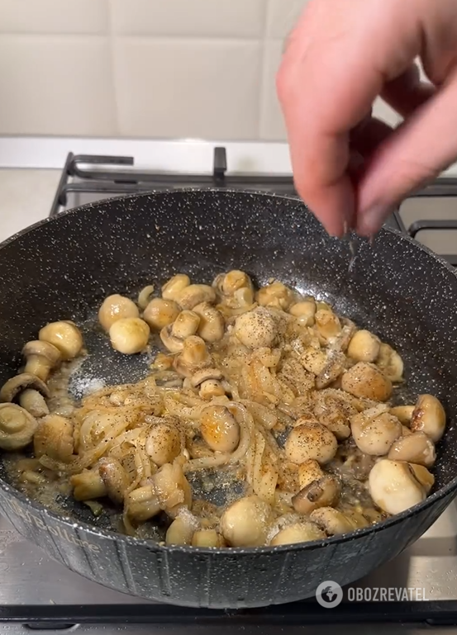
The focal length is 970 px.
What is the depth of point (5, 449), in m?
0.573
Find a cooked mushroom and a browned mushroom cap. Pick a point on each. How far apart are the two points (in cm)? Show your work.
Cooked mushroom: pixel (397, 485), depth ≈ 54.5 cm
Browned mushroom cap: pixel (316, 495), depth ≈ 54.2 cm
Offset across the image ≈ 4.6 cm
Depth offset = 54.5 - 54.2 = 0.3 cm
Total distance = √(offset across the image² + depth offset²) = √(4.6² + 0.3²) = 4.6 cm
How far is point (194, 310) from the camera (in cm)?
67.4
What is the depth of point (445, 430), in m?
0.603
